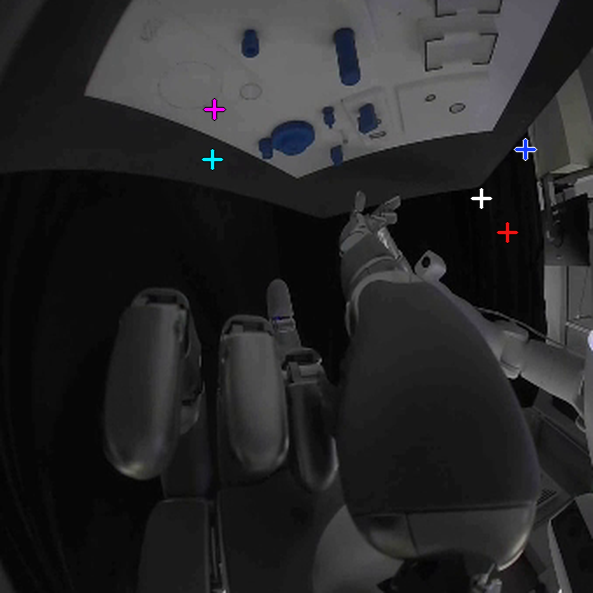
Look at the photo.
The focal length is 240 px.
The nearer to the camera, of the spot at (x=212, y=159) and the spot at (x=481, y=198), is the spot at (x=212, y=159).
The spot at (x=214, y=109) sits 0.233 metres from the camera.
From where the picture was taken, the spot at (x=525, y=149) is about 0.862 metres away.
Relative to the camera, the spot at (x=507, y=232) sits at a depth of 1.005 metres.
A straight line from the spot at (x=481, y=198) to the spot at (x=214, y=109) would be 1.473 metres long.
